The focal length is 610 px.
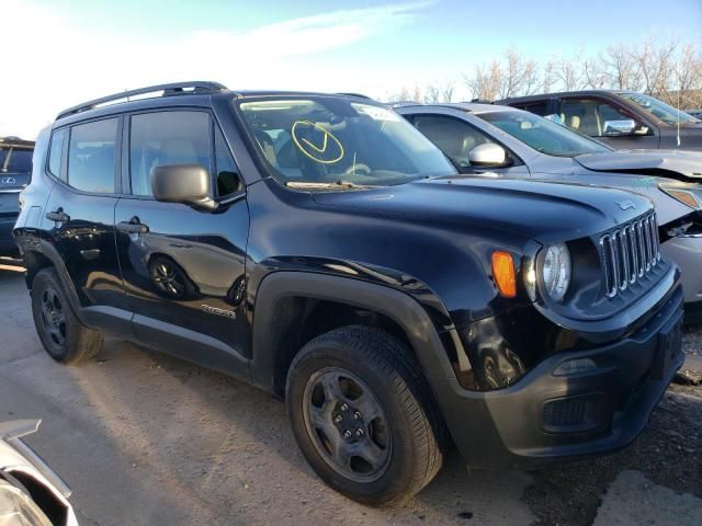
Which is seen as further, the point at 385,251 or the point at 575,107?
the point at 575,107

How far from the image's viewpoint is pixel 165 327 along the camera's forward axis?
140 inches

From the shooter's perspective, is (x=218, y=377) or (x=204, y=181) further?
(x=218, y=377)

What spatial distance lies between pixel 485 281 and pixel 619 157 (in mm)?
3504

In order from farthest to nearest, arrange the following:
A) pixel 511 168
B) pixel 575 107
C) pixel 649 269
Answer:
pixel 575 107 > pixel 511 168 > pixel 649 269

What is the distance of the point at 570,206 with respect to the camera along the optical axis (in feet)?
8.37

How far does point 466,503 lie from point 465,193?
140 cm

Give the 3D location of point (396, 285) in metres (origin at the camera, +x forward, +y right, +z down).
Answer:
(2.36, 0.17, 0.09)

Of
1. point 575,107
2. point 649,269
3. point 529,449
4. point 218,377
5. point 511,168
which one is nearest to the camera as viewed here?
point 529,449

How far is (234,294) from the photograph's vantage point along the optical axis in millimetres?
3014

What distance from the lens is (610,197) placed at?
280cm

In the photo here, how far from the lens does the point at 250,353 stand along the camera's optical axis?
10.0 ft

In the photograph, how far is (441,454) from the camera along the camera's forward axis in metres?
2.54

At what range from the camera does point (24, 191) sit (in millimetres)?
4930

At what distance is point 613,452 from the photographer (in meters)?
2.33

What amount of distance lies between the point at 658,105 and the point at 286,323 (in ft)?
22.3

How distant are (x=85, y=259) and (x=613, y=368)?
131 inches

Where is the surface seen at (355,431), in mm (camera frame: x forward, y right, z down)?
(2705, 22, 741)

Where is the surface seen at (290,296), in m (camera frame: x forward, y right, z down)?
(2.77, -0.27, 0.15)

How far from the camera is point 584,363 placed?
2223 mm

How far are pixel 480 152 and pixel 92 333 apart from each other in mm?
3217

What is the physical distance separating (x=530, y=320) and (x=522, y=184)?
1.03m

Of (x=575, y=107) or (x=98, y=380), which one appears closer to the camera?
(x=98, y=380)
